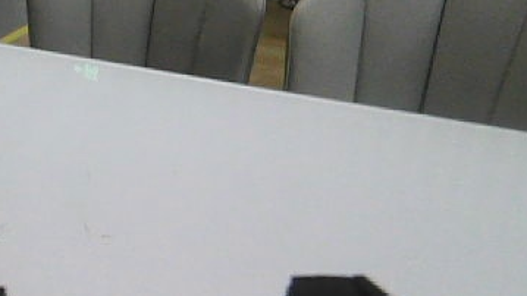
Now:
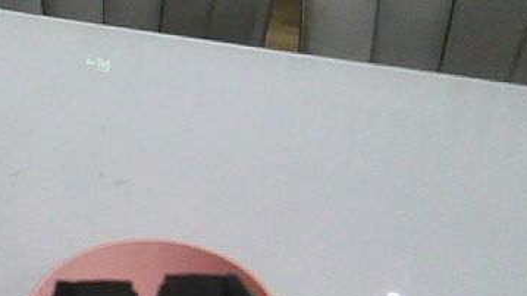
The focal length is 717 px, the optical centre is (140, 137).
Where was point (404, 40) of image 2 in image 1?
[388, 69]
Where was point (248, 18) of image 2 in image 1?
[235, 48]
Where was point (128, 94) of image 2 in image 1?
[114, 136]
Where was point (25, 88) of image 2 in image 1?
[12, 129]
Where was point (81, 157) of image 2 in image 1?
[66, 207]
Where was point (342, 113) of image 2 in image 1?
[326, 158]
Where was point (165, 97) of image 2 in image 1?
[151, 140]
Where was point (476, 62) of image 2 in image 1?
[459, 92]
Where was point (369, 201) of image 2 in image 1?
[351, 257]
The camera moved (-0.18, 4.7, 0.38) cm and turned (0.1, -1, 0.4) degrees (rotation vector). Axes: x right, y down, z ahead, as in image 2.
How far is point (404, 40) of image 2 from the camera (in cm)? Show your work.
Match in image 1: (388, 69)
Lens distortion: small
Without the rotation = (388, 69) rotated by (-0.1, 1, -0.4) degrees = (402, 68)
Shift in y = 68 − 40 = 28 px
Pixels from centre = 68 − 137 = -69 px
Depth = (focal length × move down − pixels from centre × move ahead) ÷ shift = (717 × 4.7 − (-69) × 0.38) ÷ 28 = (3369.9 − (-26.22)) ÷ 28 = 3396.12 ÷ 28 = 121.3 cm
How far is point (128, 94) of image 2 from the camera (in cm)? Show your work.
Match in image 1: (114, 136)
Lens distortion: small
Without the rotation = (114, 136) rotated by (-0.1, 1, -0.4) degrees = (127, 137)
Shift in y = 137 − 94 = 43 px
Pixels from centre = 137 − 137 = 0 px
Depth = (focal length × move down − pixels from centre × move ahead) ÷ shift = (717 × 4.7 − 0 × 0.38) ÷ 43 = (3369.9 − 0) ÷ 43 = 3369.9 ÷ 43 = 78.4 cm
